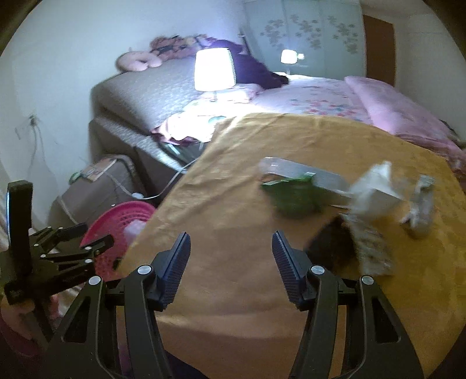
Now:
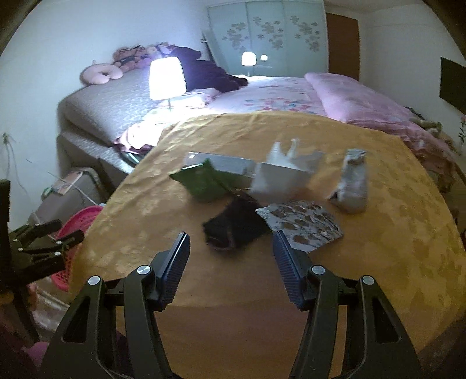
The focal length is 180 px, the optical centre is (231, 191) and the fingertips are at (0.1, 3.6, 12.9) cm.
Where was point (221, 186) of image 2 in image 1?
[313, 203]
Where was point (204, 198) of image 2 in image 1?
[293, 214]
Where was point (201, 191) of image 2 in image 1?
[293, 207]
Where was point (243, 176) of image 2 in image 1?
[336, 194]
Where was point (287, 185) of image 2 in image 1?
[381, 211]
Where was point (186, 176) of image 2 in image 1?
[282, 189]
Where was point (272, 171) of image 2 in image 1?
[378, 198]
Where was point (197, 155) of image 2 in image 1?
[281, 163]
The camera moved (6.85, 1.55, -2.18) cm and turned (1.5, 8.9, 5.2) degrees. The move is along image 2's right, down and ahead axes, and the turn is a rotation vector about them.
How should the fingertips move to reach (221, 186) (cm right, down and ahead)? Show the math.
In image 1: (313, 203)
Lens distortion: too large to triangulate
Depth ≈ 19.9 cm
Right of the camera = (x - centre x) × depth / focal length = (221 - 231) × 19.9 / 180 = -1.1 cm
Down from the camera = (y - centre y) × depth / focal length = (186 - 191) × 19.9 / 180 = -0.6 cm
Offset = (right, down, depth) - fingertips = (-1.1, -0.6, 19.9) - (0.1, 3.6, 12.9) = (-1.2, -4.2, 7.0) cm
Would closing now pinch that exact spot? no
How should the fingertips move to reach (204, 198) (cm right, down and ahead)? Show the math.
In image 1: (293, 214)
Lens distortion: small
Corrected for the turn = (293, 214) rotated by (-1.5, -8.9, -5.2) degrees = (265, 214)
Shift in x = 265 - 204 = 61 px
Pixels from centre = 265 - 231 = 34 px
Depth = (focal length × move right - pixels from centre × move ahead) / shift = (180 × 6.85 - 34 × (-2.18)) / 61 = (1233 - (-74.12)) / 61 = 1307.12 / 61 = 21.4 cm
Right of the camera = (x - centre x) × depth / focal length = (204 - 231) × 21.4 / 180 = -3.2 cm
Down from the camera = (y - centre y) × depth / focal length = (198 - 191) × 21.4 / 180 = 0.8 cm
Offset = (right, down, depth) - fingertips = (-3.2, 0.8, 21.4) - (0.1, 3.6, 12.9) = (-3.3, -2.8, 8.5) cm
Would closing now pinch that exact spot? no
